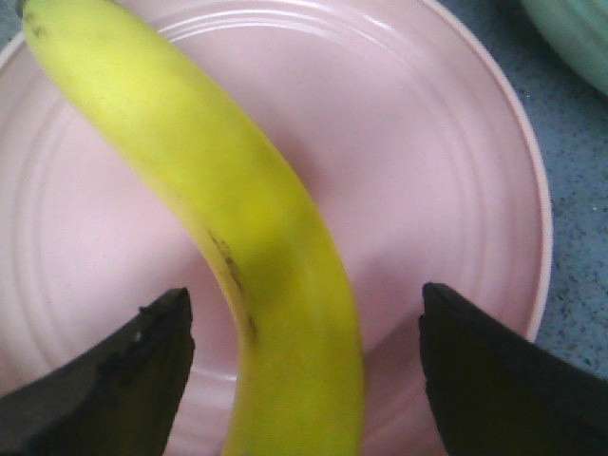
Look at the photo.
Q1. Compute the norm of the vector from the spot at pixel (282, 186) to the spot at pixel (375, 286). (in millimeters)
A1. ~54 mm.

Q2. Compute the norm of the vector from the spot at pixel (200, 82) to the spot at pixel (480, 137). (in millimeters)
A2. ~98 mm.

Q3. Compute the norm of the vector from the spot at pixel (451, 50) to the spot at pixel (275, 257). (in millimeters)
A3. ~102 mm.

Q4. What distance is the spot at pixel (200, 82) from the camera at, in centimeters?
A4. ~14.1 cm.

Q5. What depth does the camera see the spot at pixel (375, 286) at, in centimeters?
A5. ~16.3 cm.

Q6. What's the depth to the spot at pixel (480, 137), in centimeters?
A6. ~16.8 cm.

